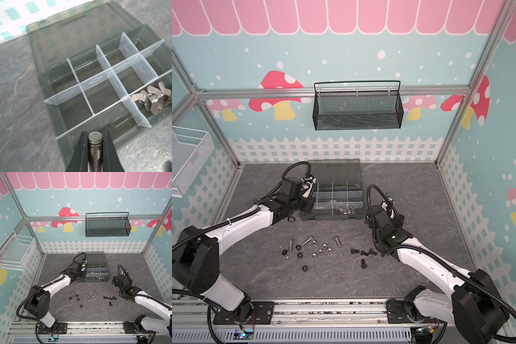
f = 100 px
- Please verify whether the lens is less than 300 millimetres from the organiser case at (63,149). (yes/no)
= yes
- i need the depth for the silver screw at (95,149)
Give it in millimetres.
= 73
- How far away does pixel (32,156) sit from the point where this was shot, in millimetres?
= 218
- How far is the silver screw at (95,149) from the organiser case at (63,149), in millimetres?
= 126
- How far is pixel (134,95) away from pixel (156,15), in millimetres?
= 296
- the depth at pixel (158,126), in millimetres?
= 201
